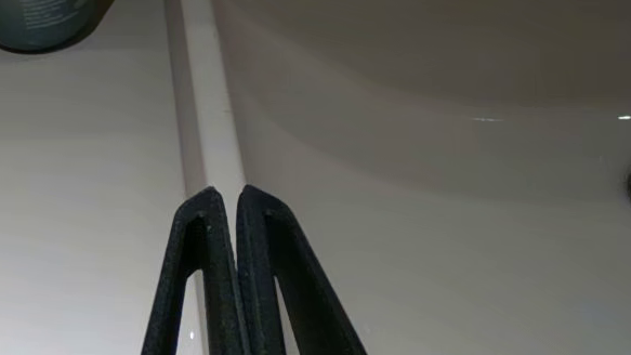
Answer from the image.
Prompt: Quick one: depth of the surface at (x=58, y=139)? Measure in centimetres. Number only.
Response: 37

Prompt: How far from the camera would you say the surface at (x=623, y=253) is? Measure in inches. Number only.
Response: 17

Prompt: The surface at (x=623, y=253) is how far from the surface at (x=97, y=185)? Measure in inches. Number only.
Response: 12

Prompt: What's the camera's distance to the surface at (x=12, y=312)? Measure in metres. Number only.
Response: 0.29

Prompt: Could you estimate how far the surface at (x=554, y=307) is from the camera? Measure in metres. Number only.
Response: 0.39

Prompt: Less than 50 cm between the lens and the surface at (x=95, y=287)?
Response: Yes

